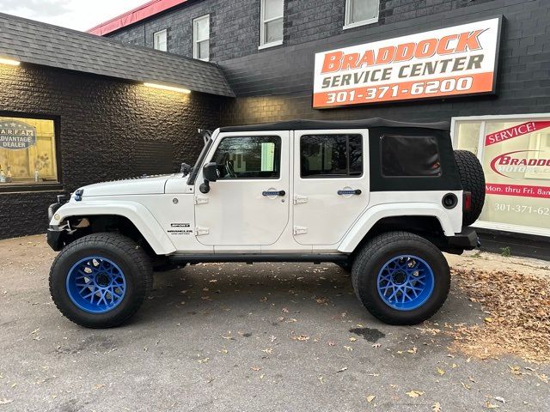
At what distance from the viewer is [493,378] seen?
2.98m

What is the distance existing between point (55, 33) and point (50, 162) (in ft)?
9.02

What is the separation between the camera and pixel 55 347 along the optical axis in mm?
3432

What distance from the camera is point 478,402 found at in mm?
2686

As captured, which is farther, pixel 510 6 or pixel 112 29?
pixel 112 29

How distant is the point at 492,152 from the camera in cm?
685

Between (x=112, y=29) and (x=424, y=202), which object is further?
(x=112, y=29)

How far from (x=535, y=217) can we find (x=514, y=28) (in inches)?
126

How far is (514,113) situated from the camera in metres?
6.35

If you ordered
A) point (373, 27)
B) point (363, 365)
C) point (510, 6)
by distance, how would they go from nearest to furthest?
point (363, 365)
point (510, 6)
point (373, 27)

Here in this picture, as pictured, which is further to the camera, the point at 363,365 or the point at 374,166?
the point at 374,166

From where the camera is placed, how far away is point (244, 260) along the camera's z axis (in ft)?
13.1

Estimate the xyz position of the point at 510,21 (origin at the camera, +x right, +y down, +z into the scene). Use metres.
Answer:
(3.95, -3.10, 6.25)

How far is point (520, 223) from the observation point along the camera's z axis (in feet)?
21.7

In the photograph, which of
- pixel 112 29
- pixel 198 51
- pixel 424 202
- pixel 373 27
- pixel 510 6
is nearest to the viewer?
pixel 424 202

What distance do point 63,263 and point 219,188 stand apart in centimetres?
171

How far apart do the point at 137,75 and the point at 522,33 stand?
7.84 m

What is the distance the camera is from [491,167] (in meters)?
6.90

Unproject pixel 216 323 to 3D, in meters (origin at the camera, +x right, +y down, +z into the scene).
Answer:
(-0.61, 1.24, 3.95)

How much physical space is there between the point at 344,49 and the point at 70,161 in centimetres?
666

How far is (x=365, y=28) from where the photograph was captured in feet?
26.6

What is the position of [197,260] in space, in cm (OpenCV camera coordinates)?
(-83, 58, 399)

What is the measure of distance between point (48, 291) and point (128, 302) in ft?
5.99
